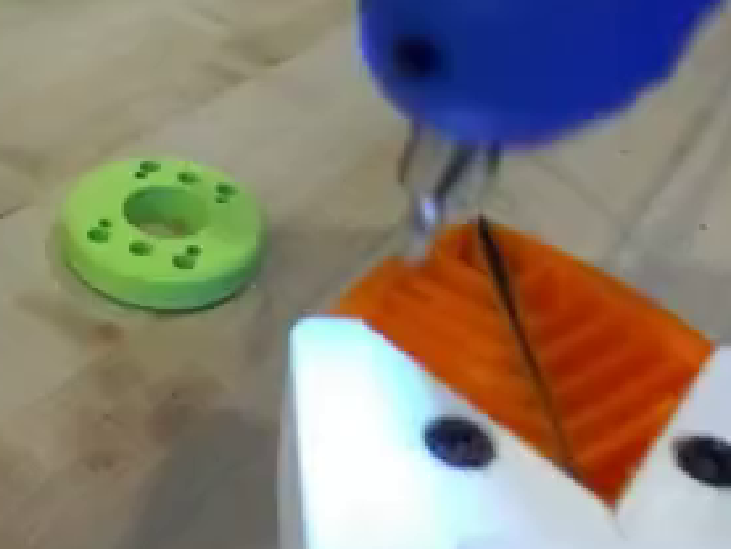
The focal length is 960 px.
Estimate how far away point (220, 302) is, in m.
0.419
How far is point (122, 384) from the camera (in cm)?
37.5
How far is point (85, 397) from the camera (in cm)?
36.7
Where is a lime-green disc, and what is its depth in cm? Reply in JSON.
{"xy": [159, 228], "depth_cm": 44.3}
